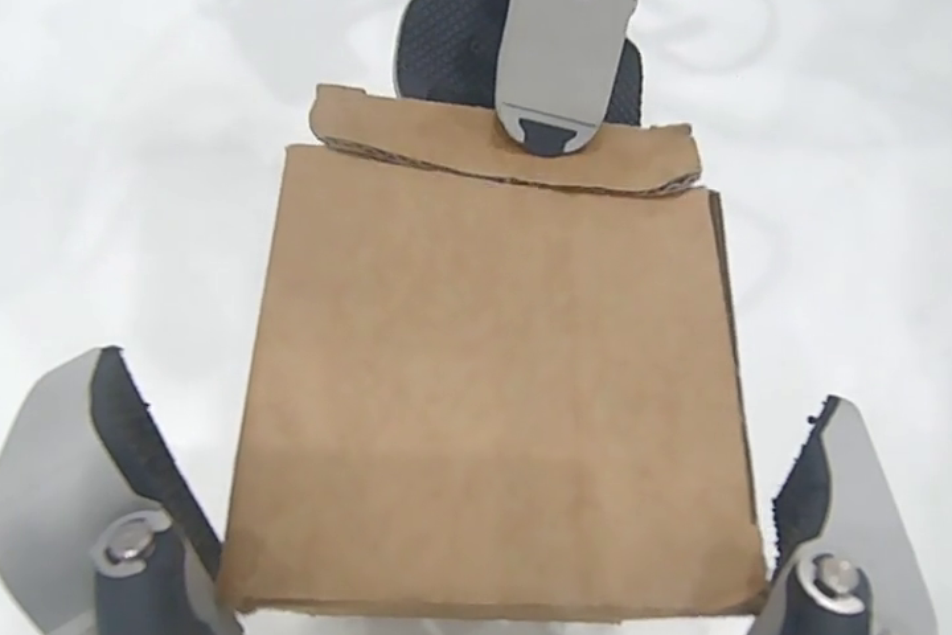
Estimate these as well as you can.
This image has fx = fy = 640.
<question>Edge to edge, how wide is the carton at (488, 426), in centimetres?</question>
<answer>roughly 7.9cm</answer>
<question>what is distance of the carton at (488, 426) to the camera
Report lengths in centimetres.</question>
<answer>Around 9.7cm.</answer>
